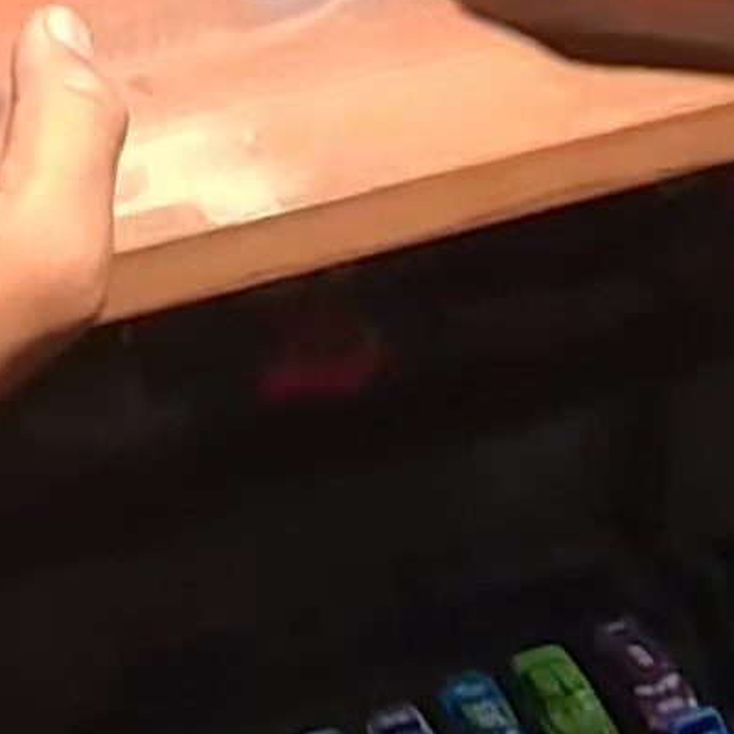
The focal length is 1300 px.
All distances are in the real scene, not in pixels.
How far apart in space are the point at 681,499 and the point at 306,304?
25.6 cm

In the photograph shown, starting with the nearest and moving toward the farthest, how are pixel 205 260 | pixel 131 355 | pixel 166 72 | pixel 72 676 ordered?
pixel 205 260, pixel 166 72, pixel 131 355, pixel 72 676

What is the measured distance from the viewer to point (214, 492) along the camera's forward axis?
0.85 metres

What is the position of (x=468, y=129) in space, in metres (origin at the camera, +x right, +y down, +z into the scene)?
(0.021, -0.050, 0.276)

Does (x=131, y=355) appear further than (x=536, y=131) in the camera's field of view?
Yes

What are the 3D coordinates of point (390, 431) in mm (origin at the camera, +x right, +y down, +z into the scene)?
(14, 40, 805)

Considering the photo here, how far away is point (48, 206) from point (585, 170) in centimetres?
11.7

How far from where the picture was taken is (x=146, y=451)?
84.2cm

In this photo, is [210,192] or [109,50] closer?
[210,192]

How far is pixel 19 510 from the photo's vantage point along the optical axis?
817mm

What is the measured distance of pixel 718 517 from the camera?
79.7cm

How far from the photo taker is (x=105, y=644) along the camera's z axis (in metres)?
0.83

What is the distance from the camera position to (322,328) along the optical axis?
0.80 m

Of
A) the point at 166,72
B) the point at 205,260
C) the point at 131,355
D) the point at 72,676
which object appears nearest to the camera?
the point at 205,260

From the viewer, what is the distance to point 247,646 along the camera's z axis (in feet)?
2.78

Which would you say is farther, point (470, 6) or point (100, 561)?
point (100, 561)

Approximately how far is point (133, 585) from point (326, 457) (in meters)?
0.15

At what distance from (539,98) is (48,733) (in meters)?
0.65

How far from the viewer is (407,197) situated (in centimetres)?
26.2

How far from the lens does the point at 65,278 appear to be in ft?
0.67

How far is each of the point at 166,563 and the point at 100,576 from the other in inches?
1.72

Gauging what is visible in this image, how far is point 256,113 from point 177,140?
0.069ft

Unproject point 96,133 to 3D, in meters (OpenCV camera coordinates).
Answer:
(-0.045, -0.039, 0.216)
